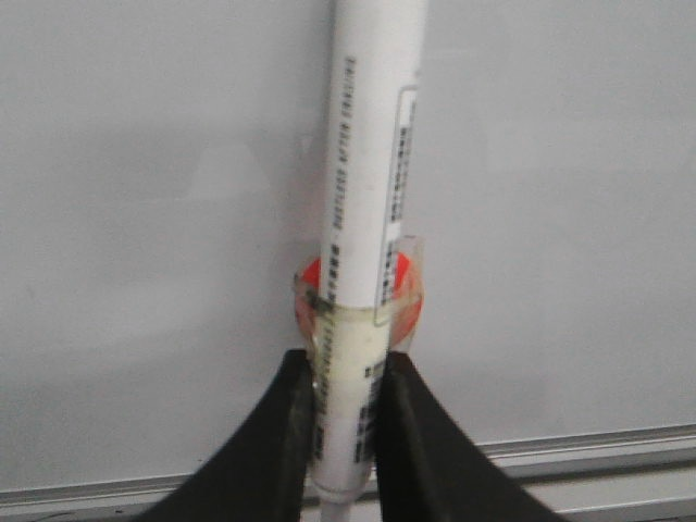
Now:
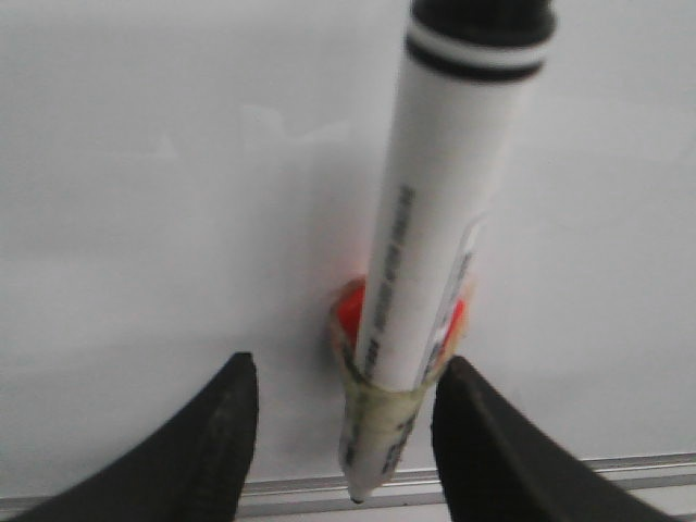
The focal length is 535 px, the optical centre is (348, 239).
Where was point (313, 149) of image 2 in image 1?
[285, 131]
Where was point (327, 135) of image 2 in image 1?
[294, 119]
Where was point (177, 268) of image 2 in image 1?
[190, 242]
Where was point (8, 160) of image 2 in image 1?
[58, 155]
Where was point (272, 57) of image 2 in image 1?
[245, 59]
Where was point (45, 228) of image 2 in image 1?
[86, 212]
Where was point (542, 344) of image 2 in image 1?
[510, 304]
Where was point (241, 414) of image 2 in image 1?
on the gripper
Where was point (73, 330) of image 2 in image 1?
[110, 305]
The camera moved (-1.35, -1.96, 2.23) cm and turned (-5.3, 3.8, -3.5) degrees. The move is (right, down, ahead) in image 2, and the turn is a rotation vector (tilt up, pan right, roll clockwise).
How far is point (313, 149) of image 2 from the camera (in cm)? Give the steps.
Match in image 1: (285, 131)
Lens distortion: small
With the camera's turn undone = (285, 131) rotated by (5.3, -3.8, 3.5) degrees = (255, 72)
Parallax in y = 72 - 149 = -77 px
Pixels from centre = 72 - 239 = -167 px
Depth = (focal length · move down - pixels from centre · move ahead) / parallax = (535 · (-1.96) - (-167) · 2.23) / (-77) = (-1048.6 - (-372.41)) / (-77) = -676.19 / (-77) = 8.8 cm
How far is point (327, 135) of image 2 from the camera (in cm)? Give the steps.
Match in image 1: (294, 119)
Lens distortion: small
With the camera's turn undone = (294, 119) rotated by (5.3, -3.8, 3.5) degrees = (265, 60)
Parallax in y = 60 - 135 = -75 px
Pixels from centre = 60 - 239 = -179 px
Depth = (focal length · move down - pixels from centre · move ahead) / parallax = (535 · (-1.96) - (-179) · 2.23) / (-75) = (-1048.6 - (-399.17)) / (-75) = -649.43 / (-75) = 8.7 cm
